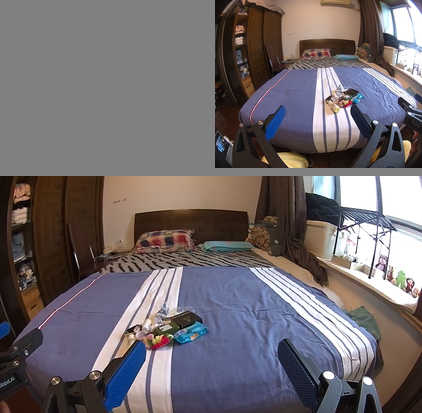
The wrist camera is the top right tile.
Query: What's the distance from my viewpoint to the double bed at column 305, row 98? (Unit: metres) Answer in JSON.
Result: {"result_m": 0.474}
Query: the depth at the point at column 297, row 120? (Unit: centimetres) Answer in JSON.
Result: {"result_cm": 32.2}
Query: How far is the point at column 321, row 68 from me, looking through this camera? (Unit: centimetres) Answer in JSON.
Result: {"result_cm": 105.9}
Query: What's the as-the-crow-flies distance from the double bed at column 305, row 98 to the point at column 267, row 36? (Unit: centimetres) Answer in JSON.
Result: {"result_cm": 172.7}
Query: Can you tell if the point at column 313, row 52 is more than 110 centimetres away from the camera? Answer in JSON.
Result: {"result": true}
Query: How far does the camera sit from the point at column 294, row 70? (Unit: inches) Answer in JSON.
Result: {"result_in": 40.8}
